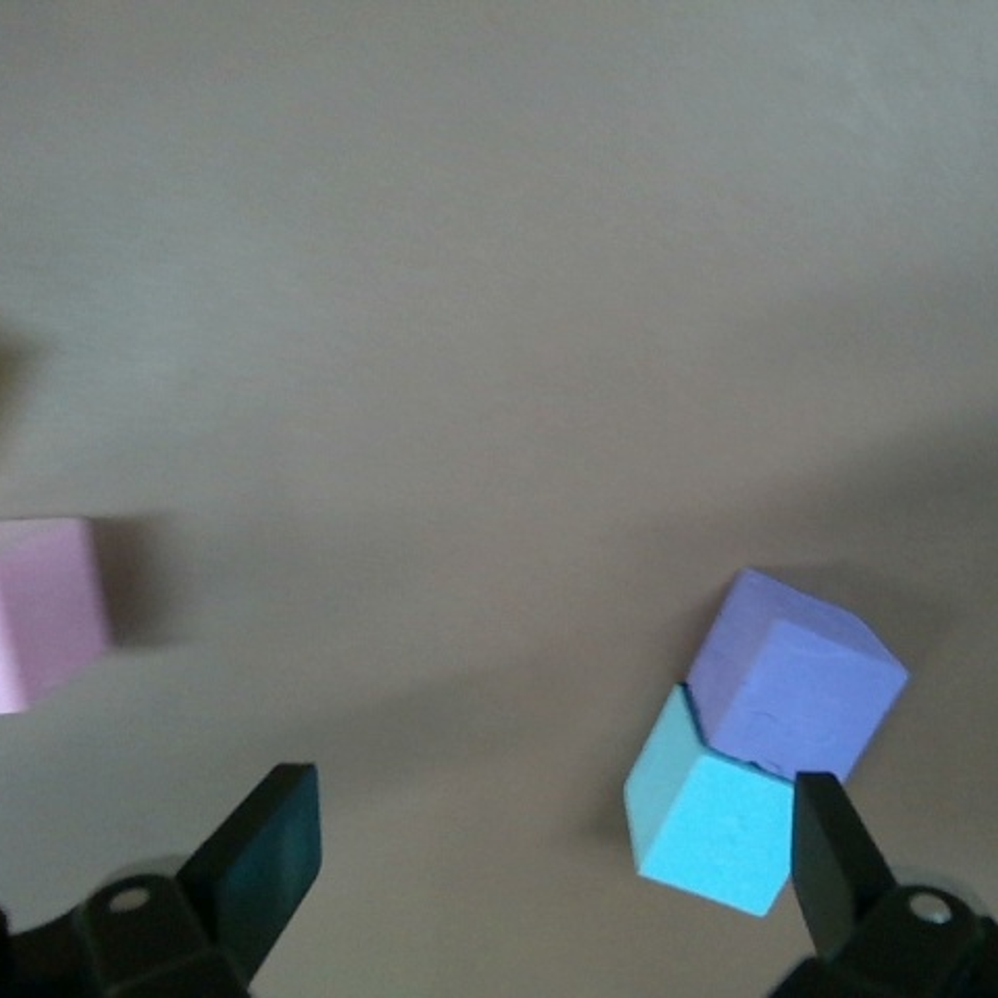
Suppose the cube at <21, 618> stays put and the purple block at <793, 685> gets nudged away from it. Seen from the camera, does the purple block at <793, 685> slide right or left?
Right.

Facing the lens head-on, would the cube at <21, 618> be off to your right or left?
Right.

